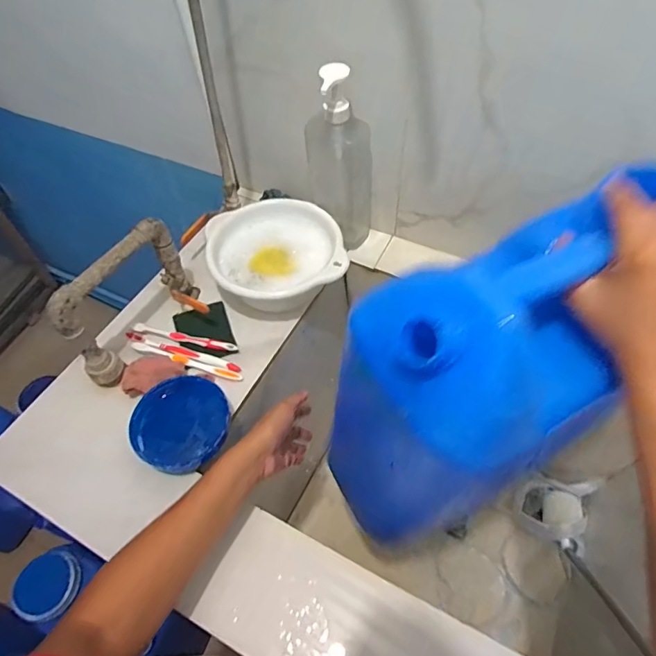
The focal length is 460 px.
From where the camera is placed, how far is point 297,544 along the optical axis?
1.728 ft

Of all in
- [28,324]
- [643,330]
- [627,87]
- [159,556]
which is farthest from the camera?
[28,324]

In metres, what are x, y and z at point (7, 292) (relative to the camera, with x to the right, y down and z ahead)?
(-1.327, -0.148, 1.888)

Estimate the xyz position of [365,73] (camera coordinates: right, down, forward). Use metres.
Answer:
(0.049, -0.334, 0.598)

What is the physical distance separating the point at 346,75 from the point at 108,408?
563 millimetres

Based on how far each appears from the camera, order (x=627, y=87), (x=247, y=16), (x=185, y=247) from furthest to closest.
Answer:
(x=185, y=247), (x=247, y=16), (x=627, y=87)

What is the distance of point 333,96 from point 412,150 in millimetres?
134

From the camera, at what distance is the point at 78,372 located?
0.663 meters

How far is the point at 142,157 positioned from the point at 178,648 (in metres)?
1.657

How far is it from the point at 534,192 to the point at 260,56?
434 mm

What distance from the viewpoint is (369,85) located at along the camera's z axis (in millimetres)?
606

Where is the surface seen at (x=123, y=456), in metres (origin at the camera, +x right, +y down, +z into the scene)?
(-0.297, 0.186, 0.660)

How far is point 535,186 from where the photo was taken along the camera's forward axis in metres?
0.587

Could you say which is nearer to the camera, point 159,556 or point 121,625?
point 121,625

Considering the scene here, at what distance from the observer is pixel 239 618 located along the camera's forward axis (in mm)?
488

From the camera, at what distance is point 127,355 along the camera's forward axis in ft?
2.239

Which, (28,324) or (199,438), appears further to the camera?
(28,324)

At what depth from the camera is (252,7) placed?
2.054 ft

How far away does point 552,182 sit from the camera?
57.1 cm

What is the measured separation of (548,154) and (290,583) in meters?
0.590

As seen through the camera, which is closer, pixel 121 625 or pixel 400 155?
pixel 121 625

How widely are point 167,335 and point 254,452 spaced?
0.278 m

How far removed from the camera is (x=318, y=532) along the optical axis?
3.056ft
